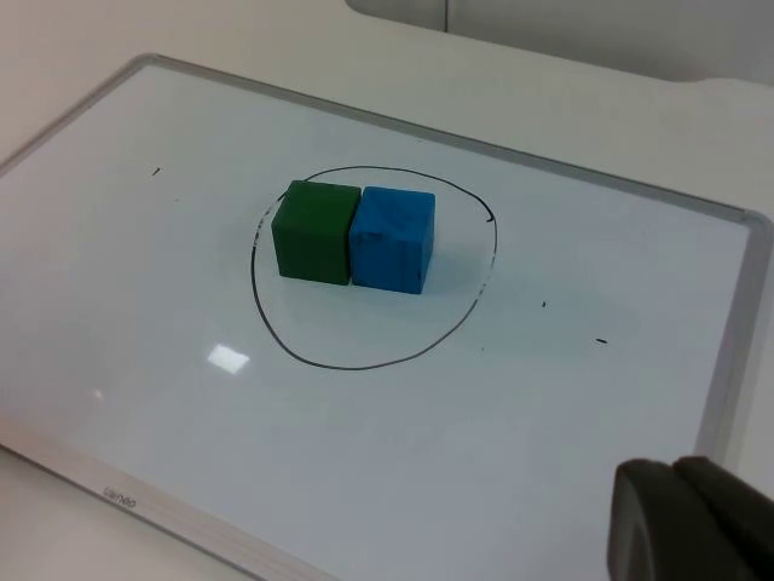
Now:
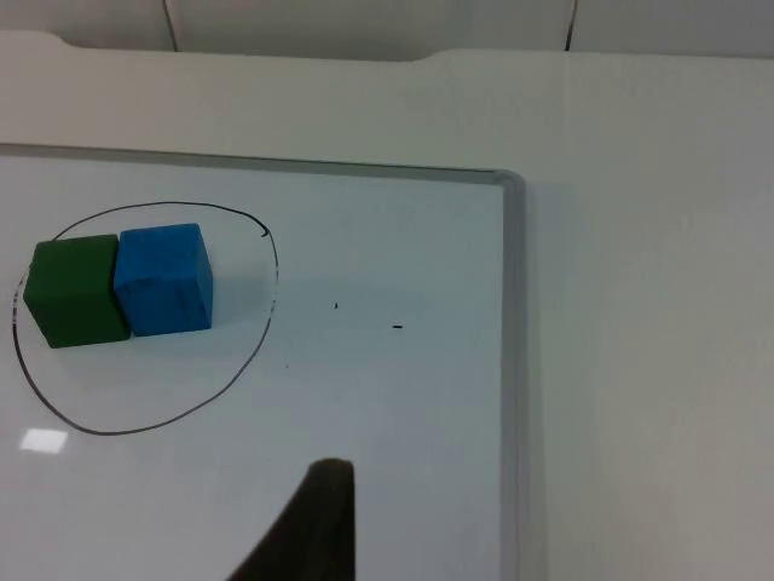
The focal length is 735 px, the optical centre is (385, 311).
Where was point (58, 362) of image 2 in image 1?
[283, 290]
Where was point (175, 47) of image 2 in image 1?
[446, 29]
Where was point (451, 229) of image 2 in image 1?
[682, 258]
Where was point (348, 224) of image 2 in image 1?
[574, 229]
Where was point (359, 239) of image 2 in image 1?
[582, 245]
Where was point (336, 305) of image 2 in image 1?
[545, 304]
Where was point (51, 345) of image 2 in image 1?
[280, 273]
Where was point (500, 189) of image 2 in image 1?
[745, 230]
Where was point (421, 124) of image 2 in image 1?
[674, 146]
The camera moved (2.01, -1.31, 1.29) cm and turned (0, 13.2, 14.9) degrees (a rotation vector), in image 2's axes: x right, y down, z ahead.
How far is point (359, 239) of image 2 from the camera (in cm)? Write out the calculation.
Match in image 1: (582, 245)
Lens distortion: small
With the camera's turn undone = (582, 245) rotated by (0, -13.2, -14.9) degrees = (387, 222)
Parallax in x = 387 - 359 = 28 px
Pixels from centre = 387 - 385 = 2 px
Depth = (focal length · move right - pixels from centre · move ahead) / parallax = (735 · 2.01 - 2 · 1.29) / 28 = (1477.35 - 2.58) / 28 = 1474.77 / 28 = 52.7 cm
